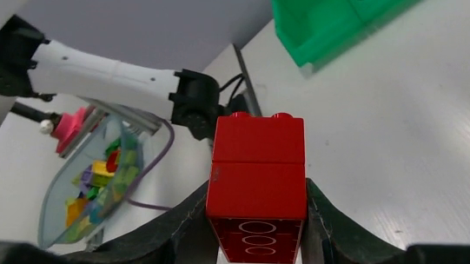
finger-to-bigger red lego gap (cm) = 4
